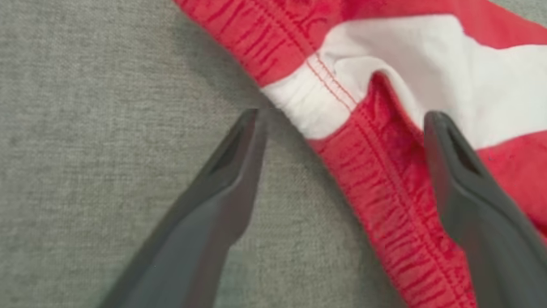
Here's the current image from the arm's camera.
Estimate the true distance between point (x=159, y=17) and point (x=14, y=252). 7.4 centimeters
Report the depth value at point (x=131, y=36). 12.3 centimeters
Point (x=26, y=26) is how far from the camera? 11.7 centimeters
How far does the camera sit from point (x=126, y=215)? 11.2 centimeters
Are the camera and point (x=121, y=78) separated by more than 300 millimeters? No
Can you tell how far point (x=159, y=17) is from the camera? 12.7 centimeters
